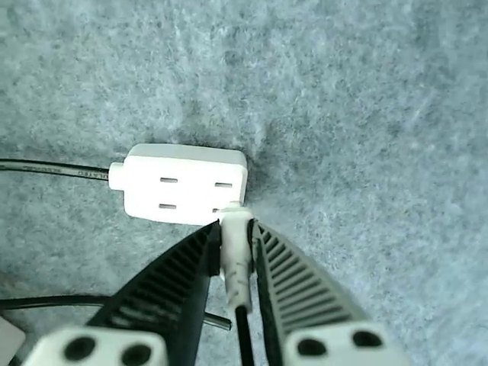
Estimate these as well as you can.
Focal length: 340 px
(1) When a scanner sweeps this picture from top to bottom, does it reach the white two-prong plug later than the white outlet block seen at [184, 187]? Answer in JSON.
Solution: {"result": "yes"}
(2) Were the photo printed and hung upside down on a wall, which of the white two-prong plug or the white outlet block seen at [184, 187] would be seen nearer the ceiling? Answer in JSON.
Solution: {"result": "the white two-prong plug"}
